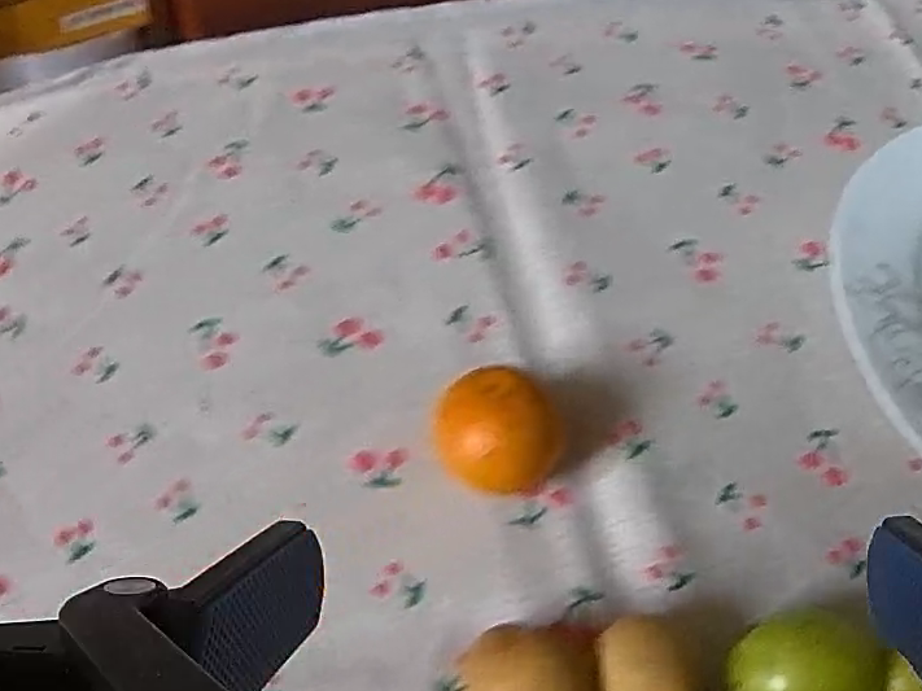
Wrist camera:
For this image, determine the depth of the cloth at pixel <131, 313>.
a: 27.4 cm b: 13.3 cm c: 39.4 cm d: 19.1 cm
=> a
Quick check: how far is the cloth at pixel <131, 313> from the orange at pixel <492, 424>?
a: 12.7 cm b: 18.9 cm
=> a
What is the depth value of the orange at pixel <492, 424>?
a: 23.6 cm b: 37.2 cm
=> a
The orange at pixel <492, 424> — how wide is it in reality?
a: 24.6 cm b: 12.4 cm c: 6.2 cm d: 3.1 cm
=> d
